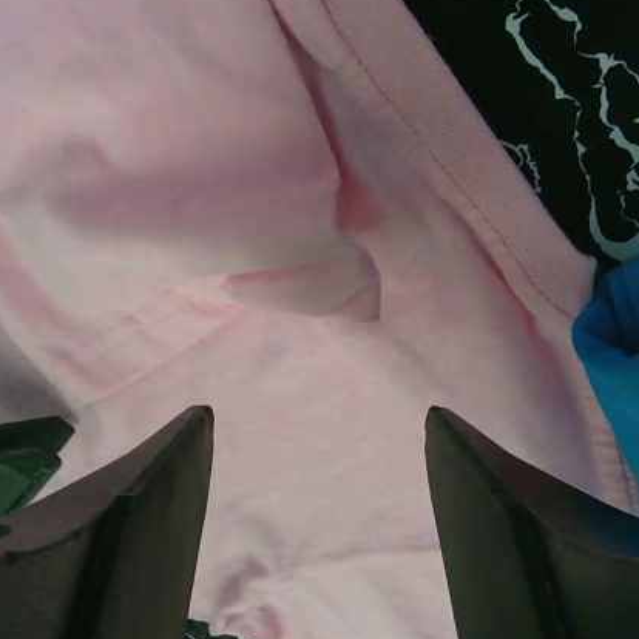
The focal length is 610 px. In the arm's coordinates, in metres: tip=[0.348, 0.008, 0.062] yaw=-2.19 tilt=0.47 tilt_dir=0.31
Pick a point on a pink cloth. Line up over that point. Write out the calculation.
Pink cloth: pixel (130, 195)
Spot straight below the gripper: (375, 324)
Error right in the image: about -0.082 m
Error up in the image: about 0.031 m
Image right, in the arm's axes = (cos(yaw), sin(yaw)) = (cos(-2.19), sin(-2.19)) = (-0.580, -0.814)
Image up, in the arm's axes = (-sin(yaw), cos(yaw)) = (0.814, -0.580)
Move = error right * image right + error up * image up = -0.082 * (-0.580, -0.814) + 0.031 * (0.814, -0.580) = (0.073, 0.049) m
New position = tip + move = (0.348, 0.008) + (0.073, 0.049) = (0.421, 0.057) m
Length of the move = sqrt(0.073^2 + 0.049^2) = 0.088 m
Already lined up (within 0.02 m)? 0.088 >= 0.02, so no
